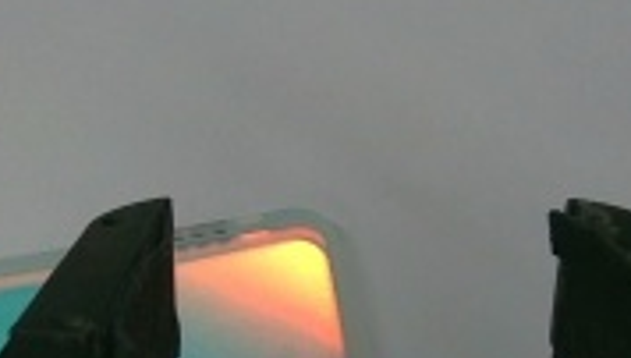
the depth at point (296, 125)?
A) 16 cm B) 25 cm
B
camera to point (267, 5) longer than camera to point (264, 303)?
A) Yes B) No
A
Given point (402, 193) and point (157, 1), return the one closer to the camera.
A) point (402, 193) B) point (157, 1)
A
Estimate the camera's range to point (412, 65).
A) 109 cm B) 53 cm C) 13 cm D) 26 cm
D
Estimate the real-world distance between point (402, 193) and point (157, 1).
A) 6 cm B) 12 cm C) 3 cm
B
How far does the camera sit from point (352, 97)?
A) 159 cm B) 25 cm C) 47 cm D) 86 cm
B
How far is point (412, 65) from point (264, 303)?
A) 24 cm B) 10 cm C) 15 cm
B
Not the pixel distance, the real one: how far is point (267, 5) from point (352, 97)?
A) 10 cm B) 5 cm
B
